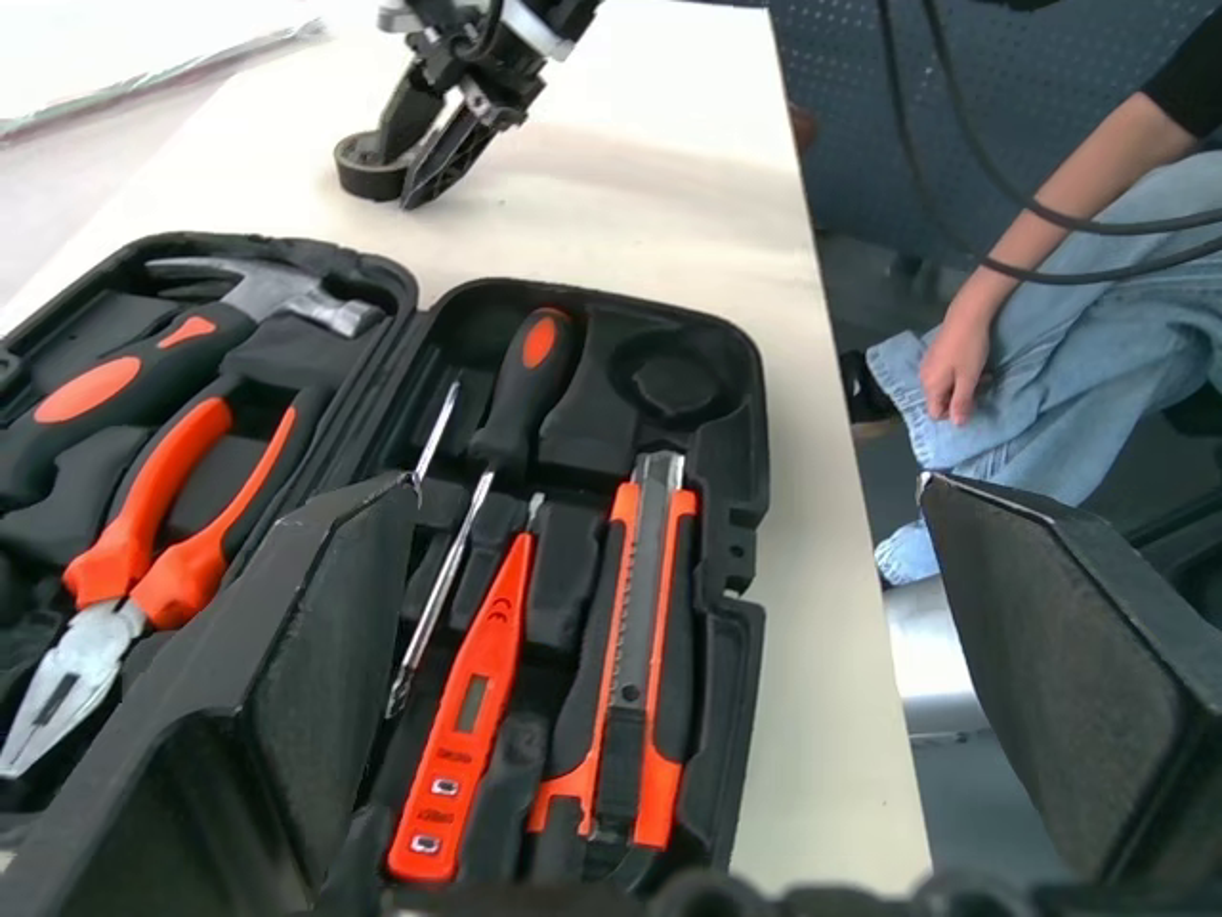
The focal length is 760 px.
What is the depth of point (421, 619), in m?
0.229
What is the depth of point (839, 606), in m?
0.268
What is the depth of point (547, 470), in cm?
27.9
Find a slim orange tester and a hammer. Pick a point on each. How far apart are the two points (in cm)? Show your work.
Slim orange tester: pixel (468, 707), depth ≈ 20.8 cm
Hammer: pixel (268, 287), depth ≈ 32.6 cm
Offset in the image plane ≈ 18.1 cm
Depth offset = 32.6 − 20.8 = 11.8 cm
Distance = √(offset in the image plane² + depth offset²) = √(18.1² + 11.8²) = 21.6 cm
